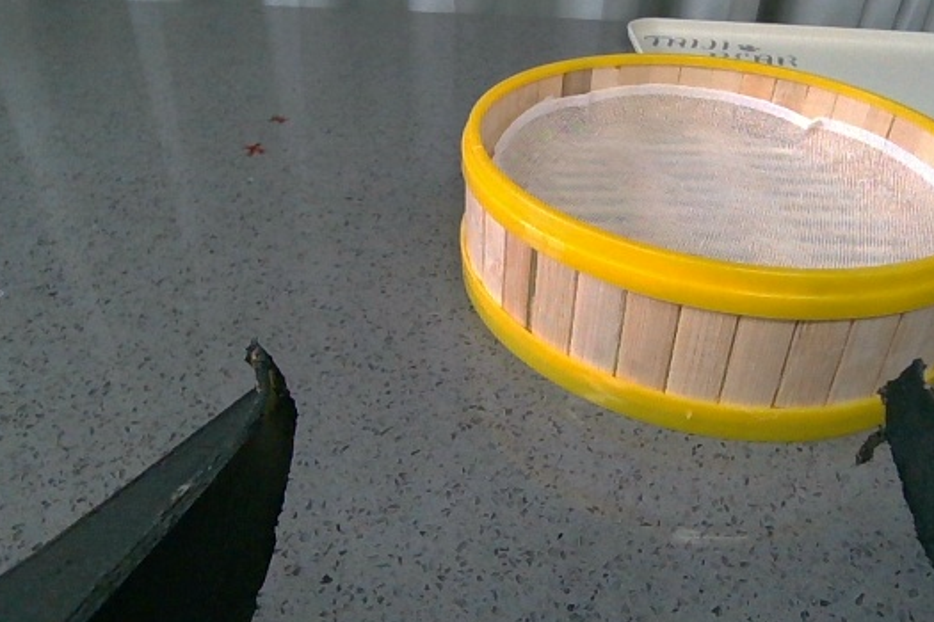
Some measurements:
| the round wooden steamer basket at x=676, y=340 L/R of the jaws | right |
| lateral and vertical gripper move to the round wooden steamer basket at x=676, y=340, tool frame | 41 mm right and 66 mm down |
